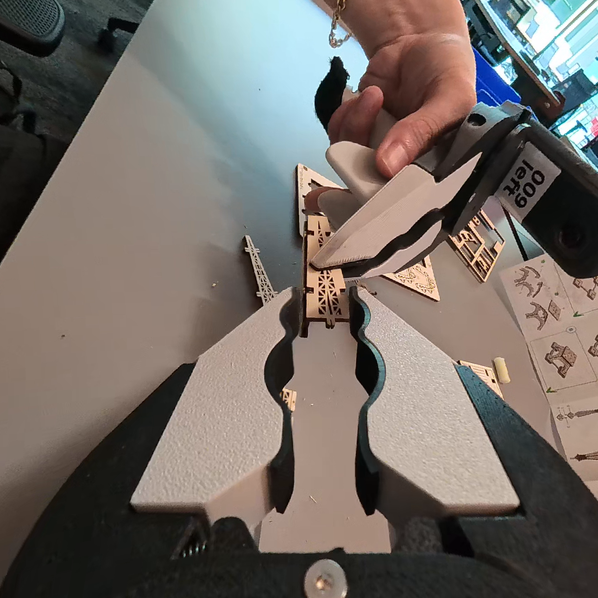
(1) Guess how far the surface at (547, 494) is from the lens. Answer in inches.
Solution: 2.3 in
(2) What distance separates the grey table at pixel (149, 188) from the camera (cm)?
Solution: 23.6 cm
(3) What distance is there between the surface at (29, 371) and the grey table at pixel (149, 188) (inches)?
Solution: 5.0 in
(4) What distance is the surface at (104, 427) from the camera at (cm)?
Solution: 15.6 cm
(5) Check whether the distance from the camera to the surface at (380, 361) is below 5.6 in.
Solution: yes
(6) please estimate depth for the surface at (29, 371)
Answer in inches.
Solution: 6.0 in
